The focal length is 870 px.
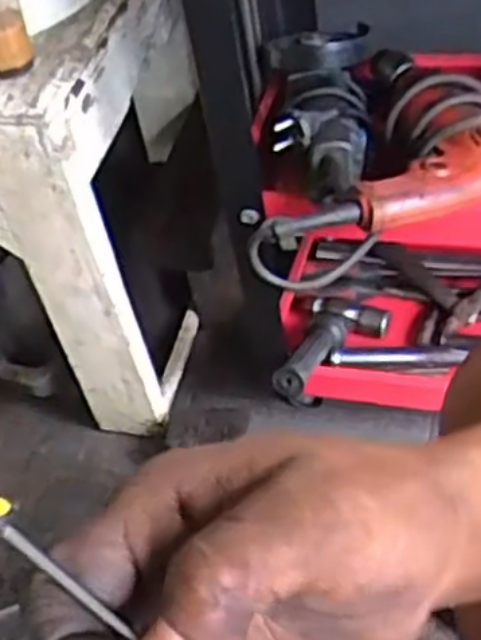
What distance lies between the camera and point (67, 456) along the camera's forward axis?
3.429ft

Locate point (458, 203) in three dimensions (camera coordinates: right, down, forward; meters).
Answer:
(0.177, -0.092, 0.714)

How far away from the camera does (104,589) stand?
21.3cm

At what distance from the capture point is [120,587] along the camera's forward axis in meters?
0.215

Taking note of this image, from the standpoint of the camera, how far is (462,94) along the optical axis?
0.776 m

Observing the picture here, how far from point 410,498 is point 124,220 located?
88.7cm

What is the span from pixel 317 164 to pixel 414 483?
1.848 ft

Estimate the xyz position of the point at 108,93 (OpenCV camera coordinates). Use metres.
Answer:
(-0.124, -0.210, 0.873)

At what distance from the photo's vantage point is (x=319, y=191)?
30.48 inches

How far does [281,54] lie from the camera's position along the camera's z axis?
87.9cm

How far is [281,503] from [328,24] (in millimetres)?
867

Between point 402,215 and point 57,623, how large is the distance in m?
0.545

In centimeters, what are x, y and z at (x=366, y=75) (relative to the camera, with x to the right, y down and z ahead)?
(13.2, -24.8, 94.0)

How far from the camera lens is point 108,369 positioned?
96.9 cm

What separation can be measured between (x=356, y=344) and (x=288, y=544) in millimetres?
833

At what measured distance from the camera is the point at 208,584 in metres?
0.190

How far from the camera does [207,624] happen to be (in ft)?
0.625
